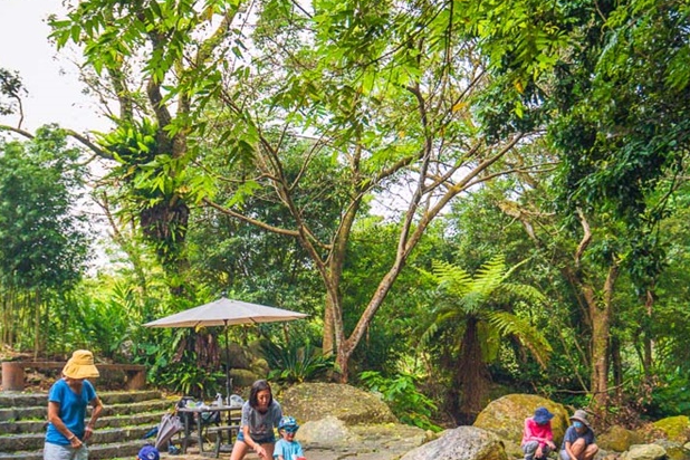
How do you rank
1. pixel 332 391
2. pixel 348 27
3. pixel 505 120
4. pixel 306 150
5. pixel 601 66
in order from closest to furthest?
pixel 348 27
pixel 601 66
pixel 505 120
pixel 332 391
pixel 306 150

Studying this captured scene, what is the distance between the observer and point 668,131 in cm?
737

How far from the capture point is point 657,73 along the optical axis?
5746 mm

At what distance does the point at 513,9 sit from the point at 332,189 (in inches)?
540

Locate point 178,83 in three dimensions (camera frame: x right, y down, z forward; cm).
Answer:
(-64, -55, 267)

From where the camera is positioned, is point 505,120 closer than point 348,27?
No

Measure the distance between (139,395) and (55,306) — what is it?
2.75 m

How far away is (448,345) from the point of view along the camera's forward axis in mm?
17569

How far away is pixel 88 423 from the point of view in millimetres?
5919

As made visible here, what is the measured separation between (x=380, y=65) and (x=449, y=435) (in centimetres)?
737

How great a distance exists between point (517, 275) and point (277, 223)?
6.39 meters

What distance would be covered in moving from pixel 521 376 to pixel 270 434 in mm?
12837

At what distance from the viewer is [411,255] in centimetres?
1988

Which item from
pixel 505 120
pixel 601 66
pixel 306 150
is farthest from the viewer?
pixel 306 150

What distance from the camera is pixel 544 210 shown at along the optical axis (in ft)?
57.1

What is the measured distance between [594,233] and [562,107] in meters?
5.75

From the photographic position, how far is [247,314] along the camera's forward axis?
1161 centimetres

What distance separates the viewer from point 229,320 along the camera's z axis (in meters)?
11.7

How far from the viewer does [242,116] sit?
2721 mm

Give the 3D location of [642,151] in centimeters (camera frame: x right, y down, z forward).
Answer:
(320, -82, 778)

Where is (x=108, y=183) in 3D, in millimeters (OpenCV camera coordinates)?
(-5871, -1117, 16961)

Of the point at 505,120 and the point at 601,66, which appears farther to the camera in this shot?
the point at 505,120

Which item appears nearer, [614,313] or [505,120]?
[505,120]
